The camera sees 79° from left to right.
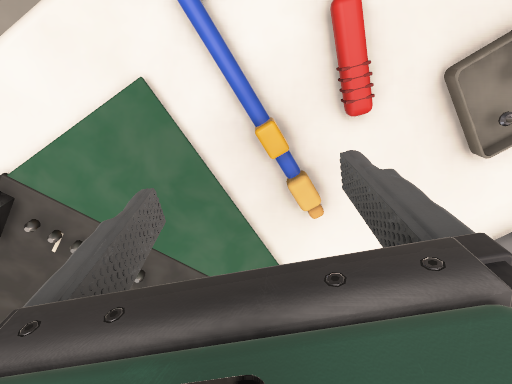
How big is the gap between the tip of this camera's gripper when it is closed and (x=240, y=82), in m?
0.142

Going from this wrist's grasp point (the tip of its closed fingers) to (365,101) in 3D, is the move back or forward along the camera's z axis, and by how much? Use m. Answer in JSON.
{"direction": "forward", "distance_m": 0.105}

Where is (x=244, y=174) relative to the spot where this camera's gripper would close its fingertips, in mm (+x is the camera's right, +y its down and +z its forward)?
(-8, -17, 154)

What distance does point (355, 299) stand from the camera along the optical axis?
0.200 feet

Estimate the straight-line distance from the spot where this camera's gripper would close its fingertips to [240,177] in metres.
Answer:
0.156

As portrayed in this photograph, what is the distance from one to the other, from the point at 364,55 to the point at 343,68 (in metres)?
0.021

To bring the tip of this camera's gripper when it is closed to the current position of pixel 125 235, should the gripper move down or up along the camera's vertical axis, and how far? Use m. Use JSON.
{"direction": "down", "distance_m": 0.022}

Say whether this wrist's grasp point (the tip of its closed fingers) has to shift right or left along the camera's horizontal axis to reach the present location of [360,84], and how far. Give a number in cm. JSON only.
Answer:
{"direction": "right", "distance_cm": 10.0}

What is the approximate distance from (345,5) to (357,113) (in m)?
0.092

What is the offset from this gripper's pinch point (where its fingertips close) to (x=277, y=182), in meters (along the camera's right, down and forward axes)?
(0.028, -0.008, 0.158)

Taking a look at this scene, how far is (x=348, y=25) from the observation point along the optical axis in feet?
0.871

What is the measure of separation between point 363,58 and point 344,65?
1.7 centimetres

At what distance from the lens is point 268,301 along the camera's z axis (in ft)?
0.213

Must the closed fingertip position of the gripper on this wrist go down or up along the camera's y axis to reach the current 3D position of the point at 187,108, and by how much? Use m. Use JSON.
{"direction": "up", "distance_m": 0.082}

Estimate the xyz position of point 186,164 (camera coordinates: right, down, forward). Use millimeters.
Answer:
(-74, -29, 328)

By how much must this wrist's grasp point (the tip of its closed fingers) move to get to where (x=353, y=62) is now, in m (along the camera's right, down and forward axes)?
(0.092, -0.114, 0.091)

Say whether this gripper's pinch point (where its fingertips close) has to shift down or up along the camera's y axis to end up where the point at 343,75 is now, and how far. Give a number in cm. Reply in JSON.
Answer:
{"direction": "up", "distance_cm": 10.5}

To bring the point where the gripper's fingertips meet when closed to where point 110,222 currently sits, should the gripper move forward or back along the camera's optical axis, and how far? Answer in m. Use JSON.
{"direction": "back", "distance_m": 0.039}

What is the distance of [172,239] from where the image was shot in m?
0.365

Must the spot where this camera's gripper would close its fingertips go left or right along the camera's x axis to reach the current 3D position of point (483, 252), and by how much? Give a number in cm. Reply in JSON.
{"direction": "right", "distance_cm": 6.2}
